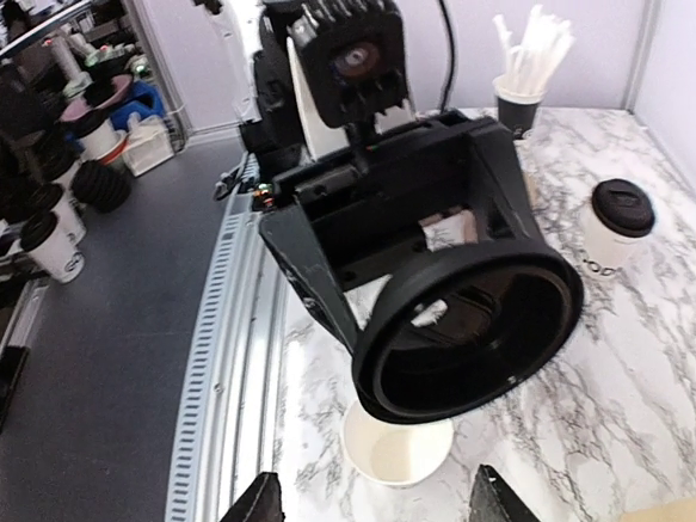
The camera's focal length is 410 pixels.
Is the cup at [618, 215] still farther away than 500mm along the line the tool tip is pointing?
no
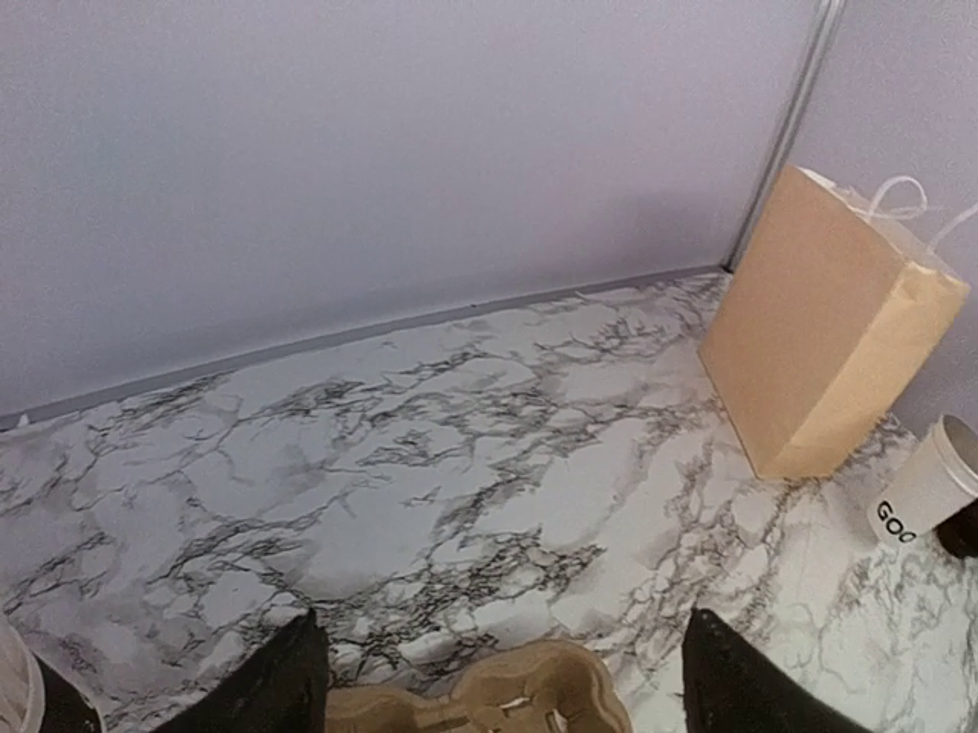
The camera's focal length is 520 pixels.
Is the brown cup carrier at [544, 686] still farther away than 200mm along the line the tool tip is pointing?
no
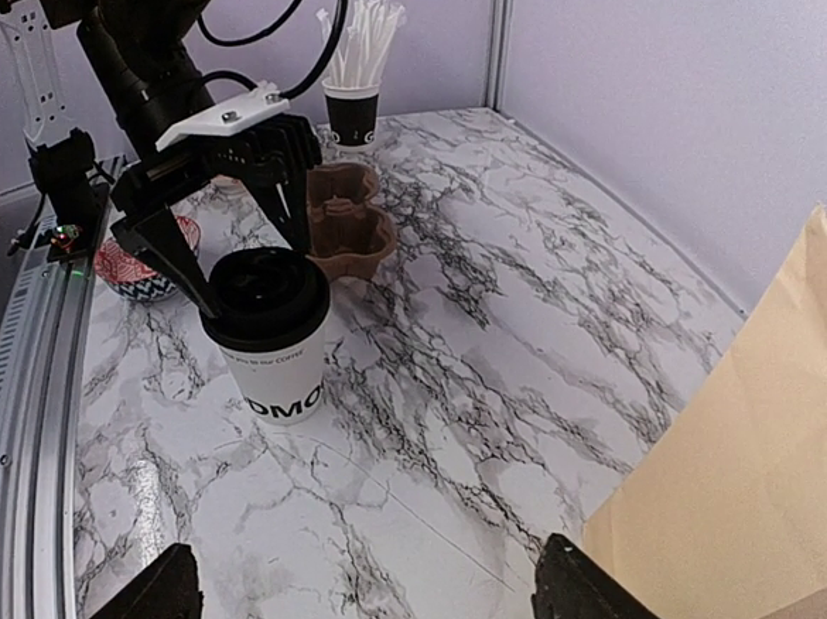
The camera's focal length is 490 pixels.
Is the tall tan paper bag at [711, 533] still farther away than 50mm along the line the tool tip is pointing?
no
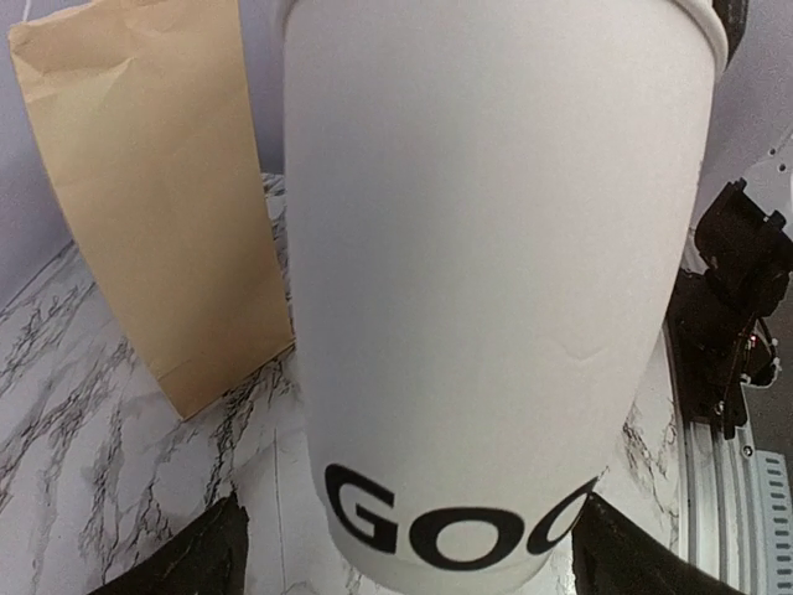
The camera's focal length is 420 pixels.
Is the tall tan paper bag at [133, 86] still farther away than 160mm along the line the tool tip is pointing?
no
